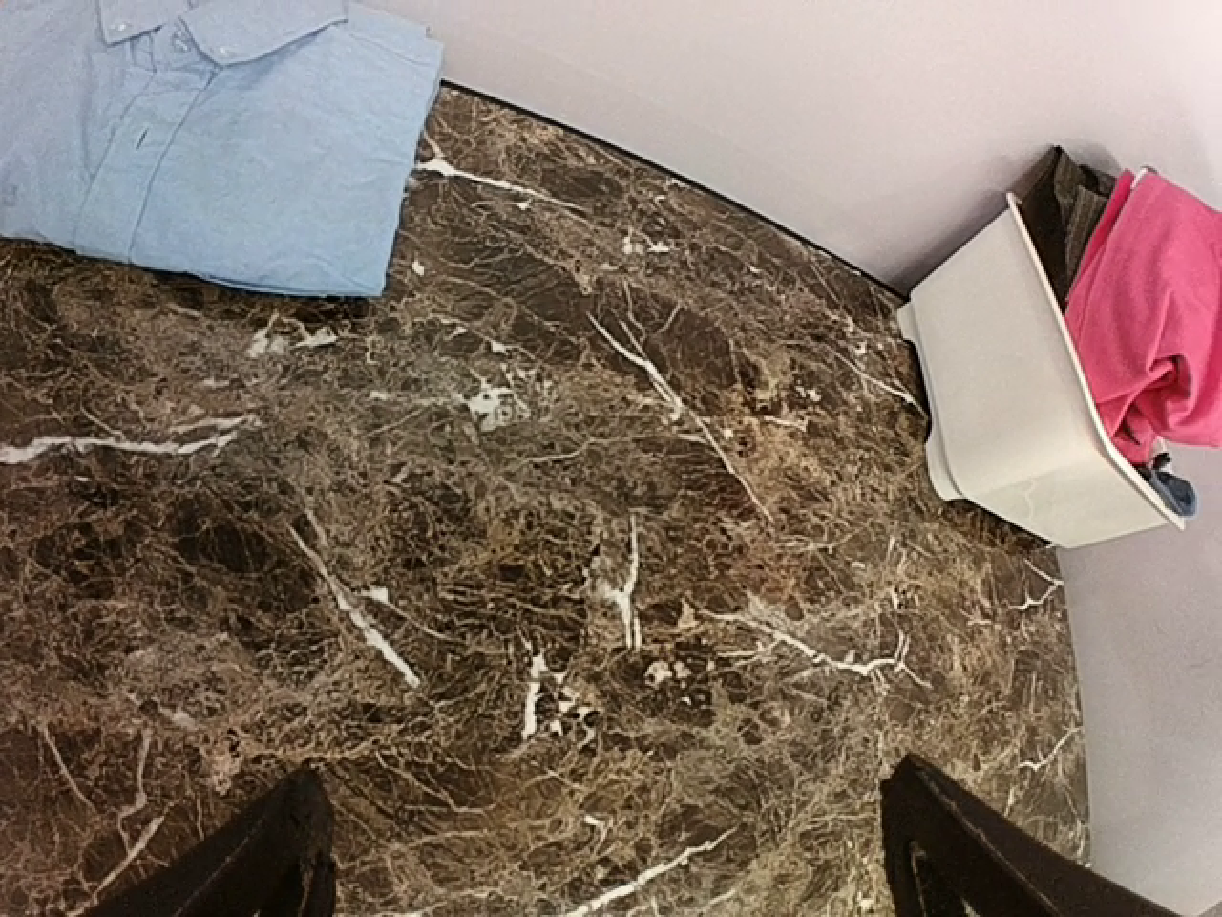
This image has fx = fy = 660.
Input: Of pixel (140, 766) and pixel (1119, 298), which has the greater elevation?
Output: pixel (1119, 298)
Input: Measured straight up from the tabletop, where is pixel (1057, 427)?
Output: roughly 5.3 in
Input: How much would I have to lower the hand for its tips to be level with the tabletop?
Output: roughly 7.2 in
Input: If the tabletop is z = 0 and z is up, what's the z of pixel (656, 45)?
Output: roughly 3.2 in
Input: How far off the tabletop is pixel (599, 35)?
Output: roughly 2.7 in
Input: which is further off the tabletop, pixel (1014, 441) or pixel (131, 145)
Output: pixel (1014, 441)
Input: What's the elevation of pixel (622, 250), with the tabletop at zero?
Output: roughly 0.0 in
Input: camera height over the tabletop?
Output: roughly 10.8 in
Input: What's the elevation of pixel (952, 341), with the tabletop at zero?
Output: roughly 2.3 in
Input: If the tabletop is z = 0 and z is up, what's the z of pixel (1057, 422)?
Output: roughly 5.4 in
